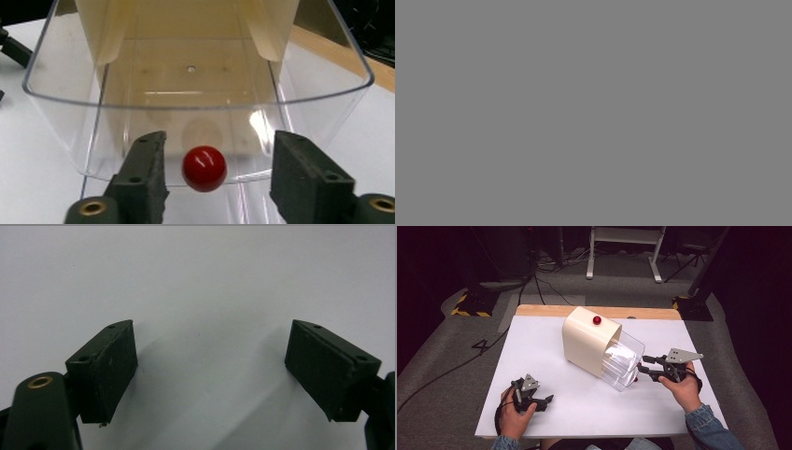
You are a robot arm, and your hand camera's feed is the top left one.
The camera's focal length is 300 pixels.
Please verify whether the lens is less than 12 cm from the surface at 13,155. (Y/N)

N.

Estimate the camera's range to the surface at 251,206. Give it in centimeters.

22.8 cm.

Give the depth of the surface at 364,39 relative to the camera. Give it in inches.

66.6 in.

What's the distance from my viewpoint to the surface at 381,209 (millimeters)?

64 mm.

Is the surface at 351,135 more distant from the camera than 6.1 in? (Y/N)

Y.

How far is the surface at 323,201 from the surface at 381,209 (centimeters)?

1.2 cm.

